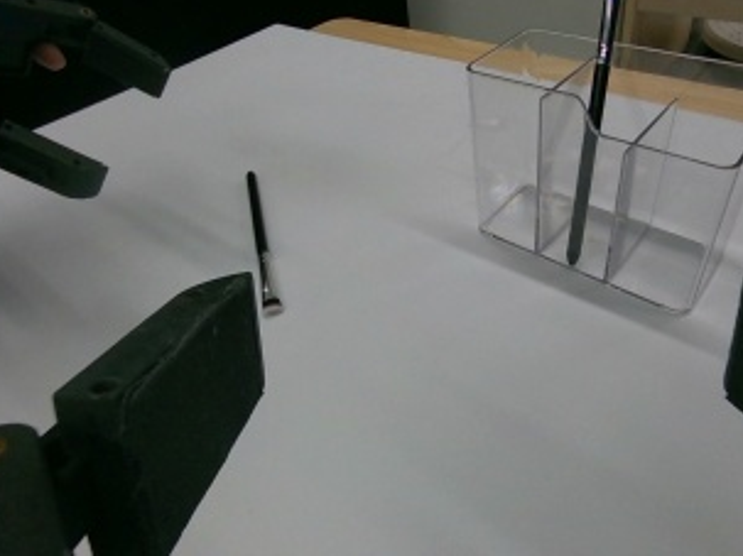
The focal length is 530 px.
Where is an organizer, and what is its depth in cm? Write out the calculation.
Pixel: (690, 106)
Endpoints: (557, 261), (637, 48)
Size in pixels = sqrt((637 - 557)**2 + (261 - 48)**2) = 228 px
Real size ~ 11.3 cm
Depth = focal length * real size / size in pixels = 530 * 11.3 / 228 = 26.3 cm
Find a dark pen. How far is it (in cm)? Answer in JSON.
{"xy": [270, 297], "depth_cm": 29.0}
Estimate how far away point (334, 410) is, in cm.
23.9
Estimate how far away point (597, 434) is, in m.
0.218
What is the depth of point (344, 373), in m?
0.253
